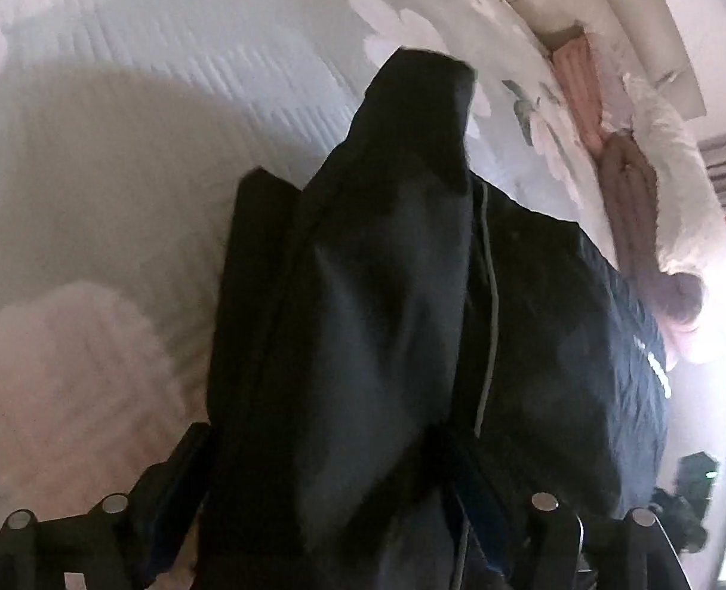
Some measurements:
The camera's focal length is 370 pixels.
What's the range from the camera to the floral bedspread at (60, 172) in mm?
approximately 99 millimetres
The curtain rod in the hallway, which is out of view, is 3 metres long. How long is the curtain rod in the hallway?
The curtain rod in the hallway is 3 metres long.
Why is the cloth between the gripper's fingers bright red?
It isn't red; it's black.
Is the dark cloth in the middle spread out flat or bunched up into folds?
Bunched up into folds.
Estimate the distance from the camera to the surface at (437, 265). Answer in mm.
approximately 113 millimetres
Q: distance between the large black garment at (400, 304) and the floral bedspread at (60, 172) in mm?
approximately 134 millimetres
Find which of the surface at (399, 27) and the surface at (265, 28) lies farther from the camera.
the surface at (399, 27)
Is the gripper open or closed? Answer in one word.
Open
